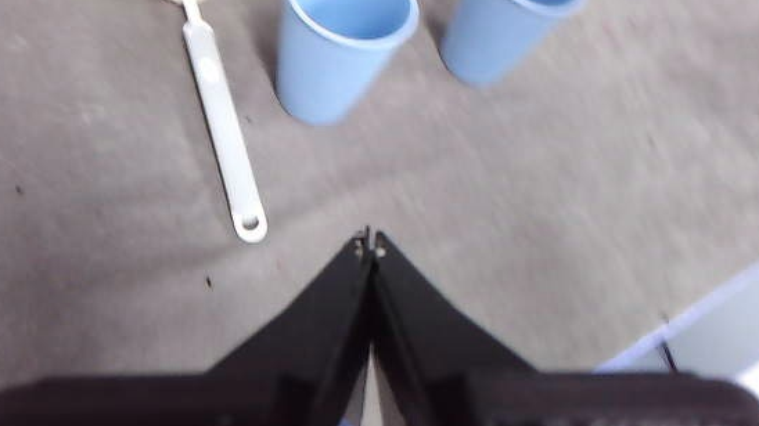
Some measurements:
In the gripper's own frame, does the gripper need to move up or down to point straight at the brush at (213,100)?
down
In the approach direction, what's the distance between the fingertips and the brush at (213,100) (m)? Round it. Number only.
0.29
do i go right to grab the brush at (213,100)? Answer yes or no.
no
